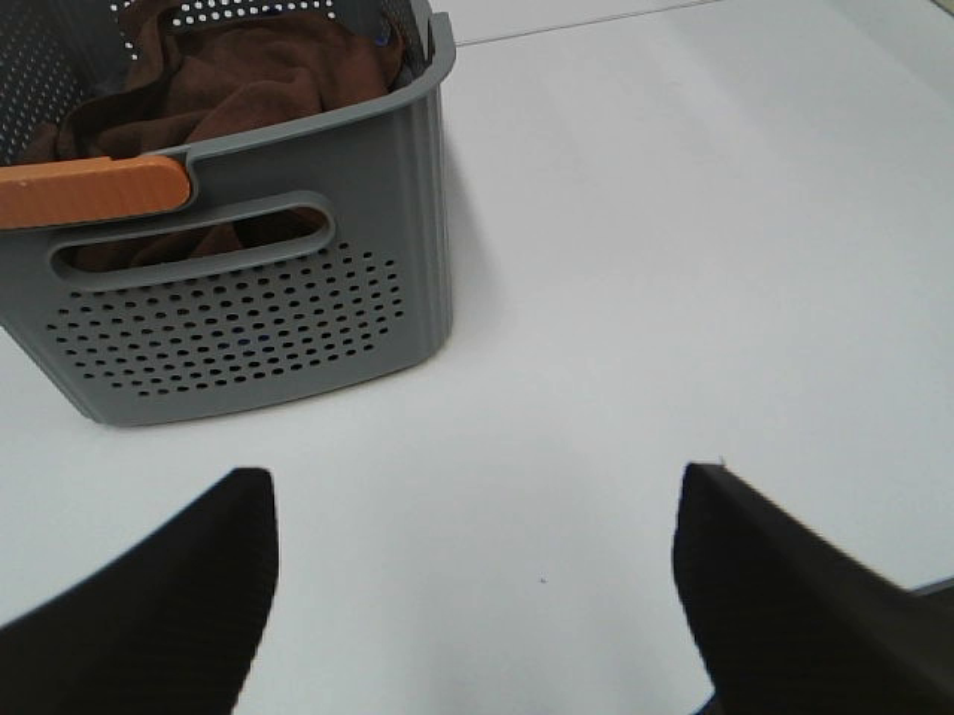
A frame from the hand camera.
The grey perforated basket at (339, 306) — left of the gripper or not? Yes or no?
yes

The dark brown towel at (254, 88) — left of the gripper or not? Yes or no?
yes

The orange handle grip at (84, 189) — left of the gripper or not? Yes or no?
yes

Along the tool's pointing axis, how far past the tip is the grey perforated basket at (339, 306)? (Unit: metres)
Counting only the direction the gripper points, the grey perforated basket at (339, 306) is ahead of the jaw tips by 0.264 metres.

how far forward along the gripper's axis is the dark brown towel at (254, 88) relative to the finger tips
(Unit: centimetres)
Ignoring sideways offset, the dark brown towel at (254, 88) is ahead of the fingertips along the gripper's pointing direction by 34.5 centimetres.

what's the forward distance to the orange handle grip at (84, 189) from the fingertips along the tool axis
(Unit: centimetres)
In the pointing direction, the distance still to close between the jaws and the orange handle grip at (84, 189) is 18.3 centimetres.

